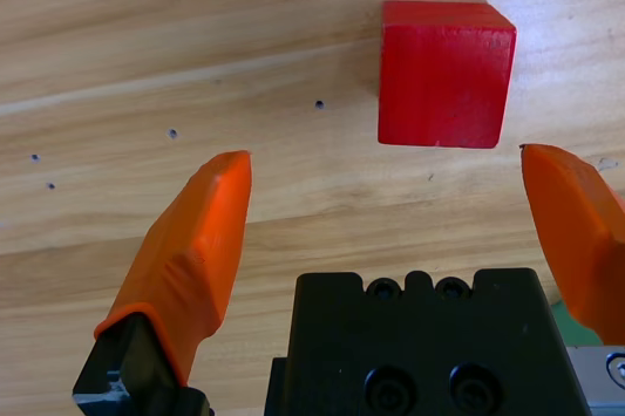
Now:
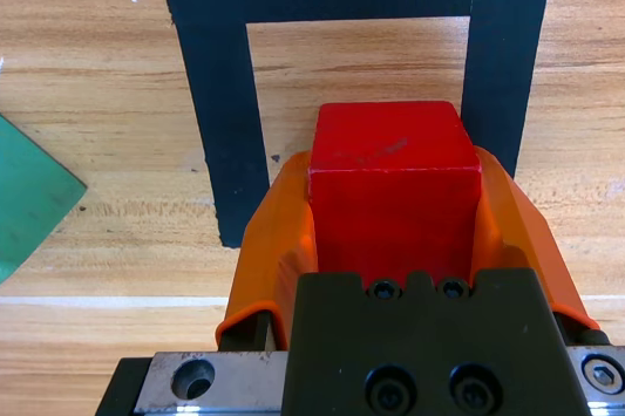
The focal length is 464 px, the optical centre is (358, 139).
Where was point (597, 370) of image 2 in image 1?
on the gripper
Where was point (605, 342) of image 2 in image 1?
on the gripper
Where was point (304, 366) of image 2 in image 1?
on the gripper
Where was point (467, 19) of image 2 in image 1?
out of view
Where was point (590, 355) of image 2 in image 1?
on the gripper
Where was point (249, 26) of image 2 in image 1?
out of view
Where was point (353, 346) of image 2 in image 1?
on the gripper
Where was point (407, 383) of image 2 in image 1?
on the gripper
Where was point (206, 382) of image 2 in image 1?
on the gripper
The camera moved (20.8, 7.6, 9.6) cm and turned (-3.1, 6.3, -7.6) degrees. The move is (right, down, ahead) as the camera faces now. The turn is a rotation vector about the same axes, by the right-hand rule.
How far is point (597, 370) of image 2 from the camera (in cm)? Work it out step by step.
Match in image 1: it moves with the camera, so can't triangulate
Depth by eye ≈ 7.3 cm
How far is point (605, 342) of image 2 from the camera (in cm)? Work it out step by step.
Match in image 1: it moves with the camera, so can't triangulate
Depth by eye ≈ 8.2 cm
